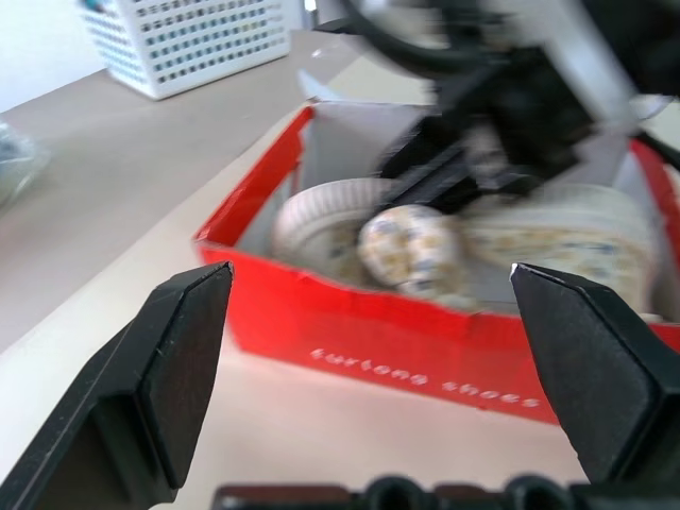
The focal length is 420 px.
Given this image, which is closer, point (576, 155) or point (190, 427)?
point (190, 427)

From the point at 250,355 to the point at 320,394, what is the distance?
0.150ft

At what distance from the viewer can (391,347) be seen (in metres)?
0.183

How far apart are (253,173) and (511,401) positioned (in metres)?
0.163

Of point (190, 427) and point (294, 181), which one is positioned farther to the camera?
point (294, 181)

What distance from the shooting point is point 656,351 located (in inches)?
2.56

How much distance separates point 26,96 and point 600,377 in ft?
2.170

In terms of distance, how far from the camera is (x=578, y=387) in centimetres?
7.6

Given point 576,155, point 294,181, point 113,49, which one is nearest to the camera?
point 576,155

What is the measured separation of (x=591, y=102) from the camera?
0.144m

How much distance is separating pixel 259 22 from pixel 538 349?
0.570 m

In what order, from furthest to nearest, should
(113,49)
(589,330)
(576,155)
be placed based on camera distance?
1. (113,49)
2. (576,155)
3. (589,330)

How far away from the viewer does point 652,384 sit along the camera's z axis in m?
0.060

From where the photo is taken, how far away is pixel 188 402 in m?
0.074

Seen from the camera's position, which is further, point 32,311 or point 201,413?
point 32,311

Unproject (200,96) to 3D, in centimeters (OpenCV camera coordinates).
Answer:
(-17.2, -20.2, 51.9)

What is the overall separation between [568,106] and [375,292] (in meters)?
0.097

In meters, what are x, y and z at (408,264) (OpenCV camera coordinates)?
(0.030, 0.003, 0.180)

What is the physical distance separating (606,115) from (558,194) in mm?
47

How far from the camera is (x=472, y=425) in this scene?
186 millimetres

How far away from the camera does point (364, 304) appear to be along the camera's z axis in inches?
6.59

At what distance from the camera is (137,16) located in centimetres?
45.0

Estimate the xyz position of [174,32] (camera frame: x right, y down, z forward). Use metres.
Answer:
(-0.189, -0.262, 0.479)
